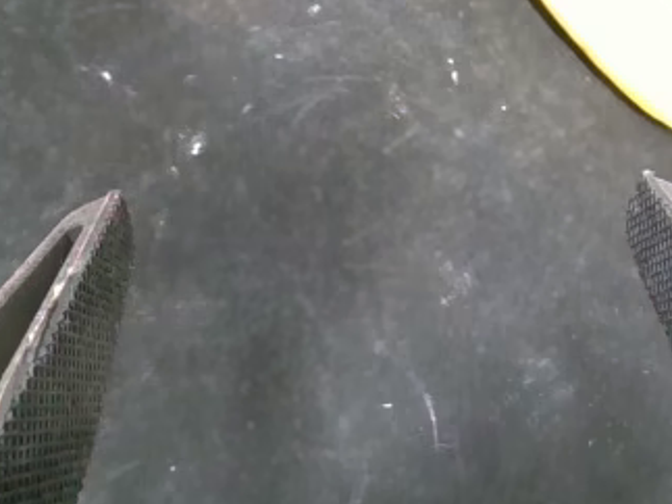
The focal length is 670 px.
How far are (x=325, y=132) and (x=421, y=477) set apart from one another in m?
0.116

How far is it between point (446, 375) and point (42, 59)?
0.163m

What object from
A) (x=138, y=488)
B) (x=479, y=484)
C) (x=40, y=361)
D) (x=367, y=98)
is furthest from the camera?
(x=367, y=98)

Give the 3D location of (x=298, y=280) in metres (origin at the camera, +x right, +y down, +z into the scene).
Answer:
(-0.012, 0.009, 0.214)

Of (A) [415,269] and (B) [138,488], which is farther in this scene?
(A) [415,269]

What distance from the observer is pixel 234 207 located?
0.214 m

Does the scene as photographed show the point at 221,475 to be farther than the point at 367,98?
No

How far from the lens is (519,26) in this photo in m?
0.264

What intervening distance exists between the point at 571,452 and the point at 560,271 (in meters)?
0.062

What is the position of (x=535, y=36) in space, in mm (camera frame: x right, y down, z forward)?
(79, -86, 266)

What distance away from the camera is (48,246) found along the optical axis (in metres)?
0.104

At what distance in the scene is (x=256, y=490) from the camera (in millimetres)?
196

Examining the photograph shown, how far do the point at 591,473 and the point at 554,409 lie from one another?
0.024m

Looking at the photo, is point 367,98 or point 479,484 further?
point 367,98

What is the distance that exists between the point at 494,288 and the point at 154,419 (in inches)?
4.70

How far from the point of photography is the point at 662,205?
0.362 ft

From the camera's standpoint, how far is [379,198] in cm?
22.9

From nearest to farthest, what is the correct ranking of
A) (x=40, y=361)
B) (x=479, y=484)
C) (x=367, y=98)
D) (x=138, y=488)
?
(x=40, y=361), (x=138, y=488), (x=479, y=484), (x=367, y=98)

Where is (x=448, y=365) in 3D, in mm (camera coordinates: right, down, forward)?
(37, 37, 222)

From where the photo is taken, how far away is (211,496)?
7.54 inches

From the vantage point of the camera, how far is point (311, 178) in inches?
8.80

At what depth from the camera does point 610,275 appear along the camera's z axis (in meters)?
0.249

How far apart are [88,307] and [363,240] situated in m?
0.133
